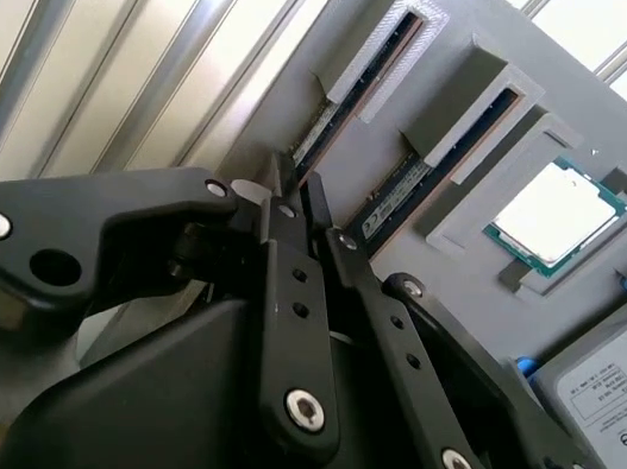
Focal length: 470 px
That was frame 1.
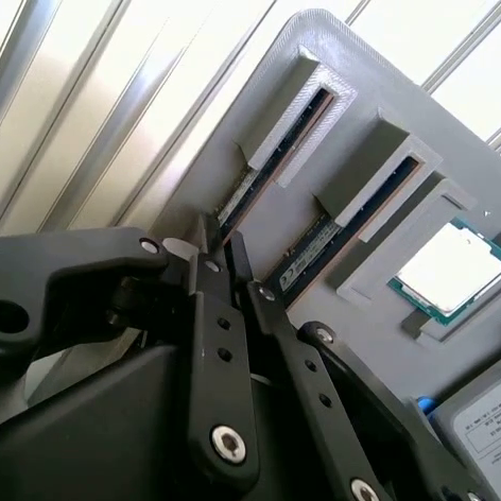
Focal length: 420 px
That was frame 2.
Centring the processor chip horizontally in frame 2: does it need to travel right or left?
Left
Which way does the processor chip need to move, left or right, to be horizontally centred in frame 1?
Left
